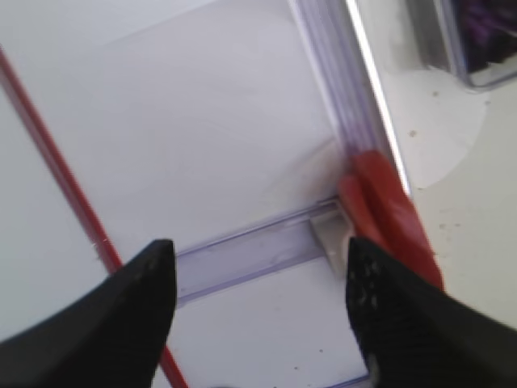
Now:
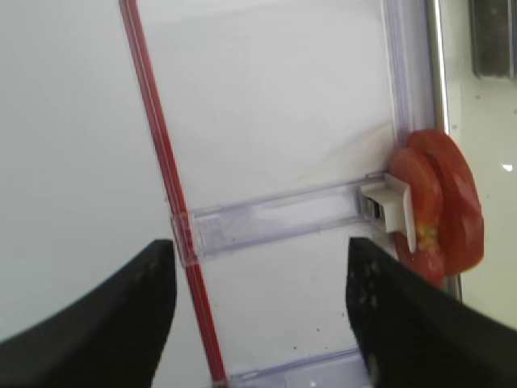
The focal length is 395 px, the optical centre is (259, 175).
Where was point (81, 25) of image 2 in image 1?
out of view
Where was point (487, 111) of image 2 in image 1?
[452, 106]
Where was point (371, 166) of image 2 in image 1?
[320, 192]
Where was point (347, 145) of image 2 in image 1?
[287, 174]
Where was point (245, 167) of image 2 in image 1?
[176, 216]
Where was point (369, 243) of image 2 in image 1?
on the gripper
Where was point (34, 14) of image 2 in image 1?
out of view
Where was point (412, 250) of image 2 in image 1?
hidden
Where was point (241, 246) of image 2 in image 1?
[191, 297]
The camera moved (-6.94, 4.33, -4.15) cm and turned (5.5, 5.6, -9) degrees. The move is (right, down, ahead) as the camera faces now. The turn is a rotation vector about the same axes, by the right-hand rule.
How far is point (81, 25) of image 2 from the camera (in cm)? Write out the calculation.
Match in image 1: out of view, so can't triangulate
Depth ≈ 24.4 cm
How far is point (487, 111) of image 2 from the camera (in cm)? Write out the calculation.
Match in image 1: (452, 106)
Lens distortion: small
Corrected for the turn = (452, 106) rotated by (-5.5, -5.6, 9) degrees = (410, 173)
Disparity in x = 410 - 487 = -77 px
Pixels from centre = 410 - 259 = 151 px
Depth = (focal length · move right - pixels from centre · move ahead) / disparity = (395 · (-6.94) - 151 · (-4.15)) / (-77) = (-2741.3 - (-626.65)) / (-77) = -2114.65 / (-77) = 27.5 cm
